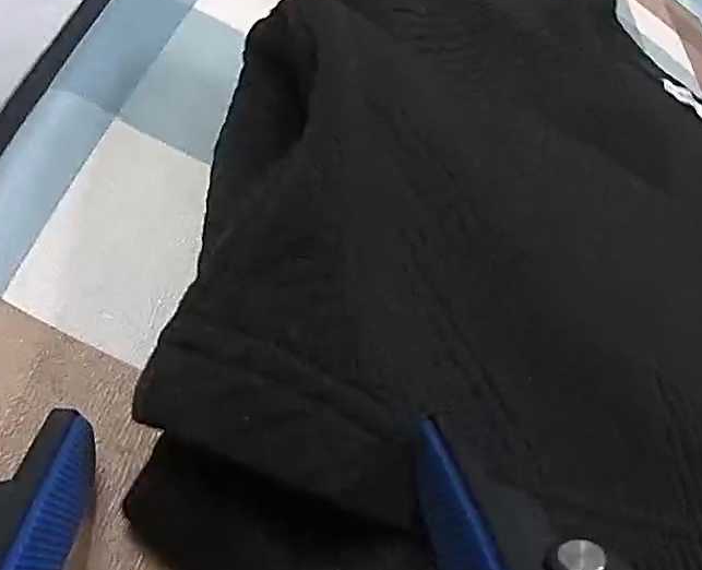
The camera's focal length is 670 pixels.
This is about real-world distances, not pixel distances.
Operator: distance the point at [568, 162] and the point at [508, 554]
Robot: 18.5 cm
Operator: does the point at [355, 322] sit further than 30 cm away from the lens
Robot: No
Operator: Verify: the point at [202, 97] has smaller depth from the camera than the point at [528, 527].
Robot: No
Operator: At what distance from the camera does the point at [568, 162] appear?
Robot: 23.9 cm
